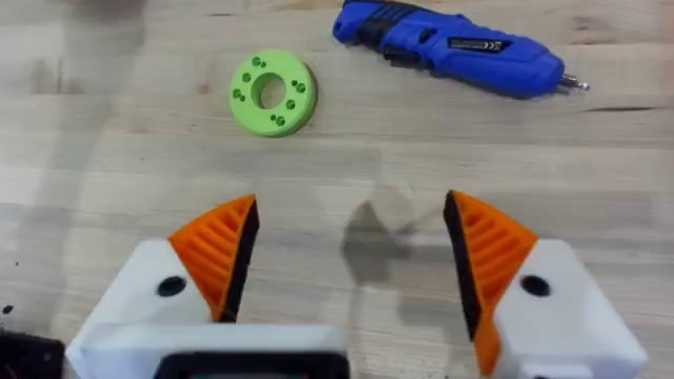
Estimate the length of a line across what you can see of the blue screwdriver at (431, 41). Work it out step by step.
Actual size ≈ 23.2 cm
Edges: (339, 15), (588, 85)
Size in the image = sqrt((588 - 339)^2 + (85 - 15)^2) = 259 px
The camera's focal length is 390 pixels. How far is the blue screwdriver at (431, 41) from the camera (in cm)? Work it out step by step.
Depth = focal length * actual size / size in the image = 390 * 23.2 / 259 = 34.9 cm
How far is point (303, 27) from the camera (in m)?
0.406
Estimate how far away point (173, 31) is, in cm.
44.2
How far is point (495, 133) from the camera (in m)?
0.354
